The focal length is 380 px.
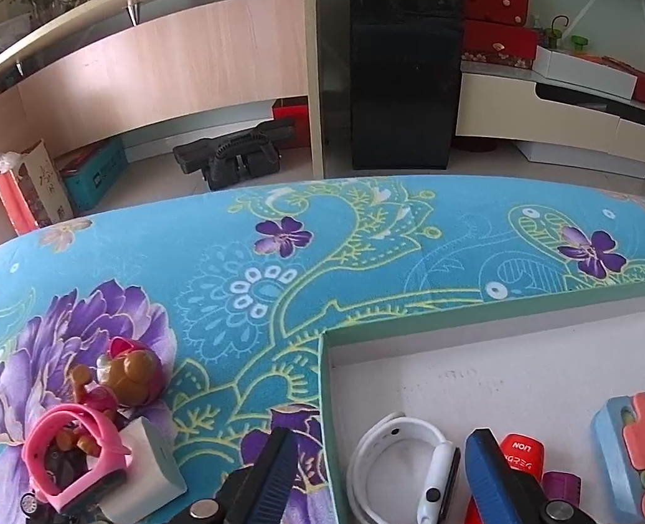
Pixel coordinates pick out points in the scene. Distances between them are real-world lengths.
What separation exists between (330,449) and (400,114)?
3.737 ft

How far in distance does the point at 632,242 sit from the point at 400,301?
23.3 centimetres

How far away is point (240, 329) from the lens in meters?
0.229

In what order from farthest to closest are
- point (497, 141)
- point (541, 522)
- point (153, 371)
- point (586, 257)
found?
point (497, 141) → point (586, 257) → point (153, 371) → point (541, 522)

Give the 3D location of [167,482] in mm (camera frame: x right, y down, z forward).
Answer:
(-76, 96, 145)

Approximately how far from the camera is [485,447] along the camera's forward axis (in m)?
0.091

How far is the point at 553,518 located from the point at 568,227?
0.935ft

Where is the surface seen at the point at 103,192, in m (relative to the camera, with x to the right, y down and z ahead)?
(-0.900, -0.322, 1.376)

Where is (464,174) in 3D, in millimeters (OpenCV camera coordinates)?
(466, -311, 1210)

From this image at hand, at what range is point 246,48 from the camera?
3.705 ft

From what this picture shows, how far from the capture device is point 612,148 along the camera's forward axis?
1.127 metres

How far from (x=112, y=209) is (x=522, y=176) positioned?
58.07 inches

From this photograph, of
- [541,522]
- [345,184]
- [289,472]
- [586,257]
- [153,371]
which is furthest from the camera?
[345,184]

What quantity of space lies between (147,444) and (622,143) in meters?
1.658

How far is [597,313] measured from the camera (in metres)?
0.203

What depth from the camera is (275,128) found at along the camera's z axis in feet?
3.944

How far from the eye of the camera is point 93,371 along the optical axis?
0.724 ft

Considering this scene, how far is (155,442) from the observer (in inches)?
6.50

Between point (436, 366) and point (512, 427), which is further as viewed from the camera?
point (436, 366)

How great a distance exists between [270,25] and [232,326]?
1187mm

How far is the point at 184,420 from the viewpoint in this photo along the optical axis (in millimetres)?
190
